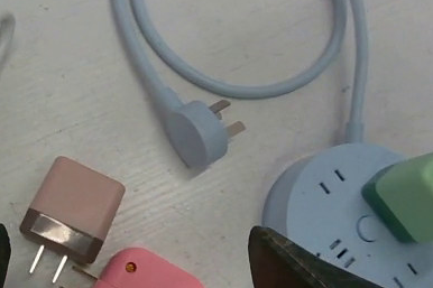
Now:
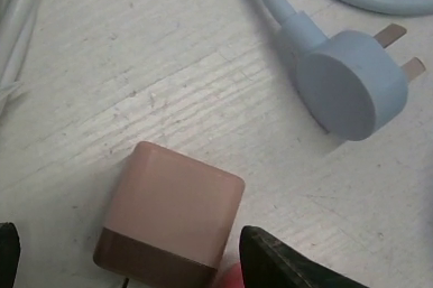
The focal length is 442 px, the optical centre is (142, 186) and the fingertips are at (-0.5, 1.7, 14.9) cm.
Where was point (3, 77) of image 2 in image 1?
out of view
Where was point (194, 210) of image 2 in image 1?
[90, 200]
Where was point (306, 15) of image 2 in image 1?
[172, 89]
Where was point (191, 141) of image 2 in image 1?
[95, 164]
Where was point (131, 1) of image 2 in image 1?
[63, 74]
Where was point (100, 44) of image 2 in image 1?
[40, 98]
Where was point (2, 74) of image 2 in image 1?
out of view
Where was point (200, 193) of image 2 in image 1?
[94, 190]
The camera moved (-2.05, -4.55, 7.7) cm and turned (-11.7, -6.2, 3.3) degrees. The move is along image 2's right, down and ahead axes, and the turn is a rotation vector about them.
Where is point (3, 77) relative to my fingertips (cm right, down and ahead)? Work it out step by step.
In image 1: out of view, so can't triangulate
Depth ~ 15.4 cm
Right of the camera = (x - centre x) * depth / focal length = (3 - 142) * 15.4 / 442 = -4.8 cm
Down from the camera = (y - centre y) * depth / focal length = (77 - 186) * 15.4 / 442 = -3.8 cm
From the fingertips = (right, down, depth) - fingertips = (-4.8, -3.8, 15.4) - (-0.5, 1.7, 14.9) = (-4.3, -5.5, 0.5) cm
Would the fingertips close on that exact spot? no
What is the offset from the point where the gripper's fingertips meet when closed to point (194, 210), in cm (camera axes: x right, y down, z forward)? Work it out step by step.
In image 1: (90, 200)
Lens distortion: small
Without the rotation = (90, 200) rotated by (11.7, 6.2, -3.3) degrees = (136, 111)
Disparity in y = 111 - 210 = -99 px
Pixels from centre = 111 - 186 = -75 px
Depth = (focal length * move down - pixels from centre * move ahead) / disparity = (442 * (-4.55) - (-75) * 7.7) / (-99) = (-2011.1 - (-577.5)) / (-99) = -1433.6 / (-99) = 14.5 cm
Right of the camera = (x - centre x) * depth / focal length = (194 - 142) * 14.5 / 442 = 1.7 cm
Down from the camera = (y - centre y) * depth / focal length = (210 - 186) * 14.5 / 442 = 0.8 cm
From the fingertips = (right, down, depth) - fingertips = (1.7, 0.8, 14.5) - (-0.5, 1.7, 14.9) = (2.2, -0.9, -0.4) cm
Would the fingertips close on that exact spot? maybe
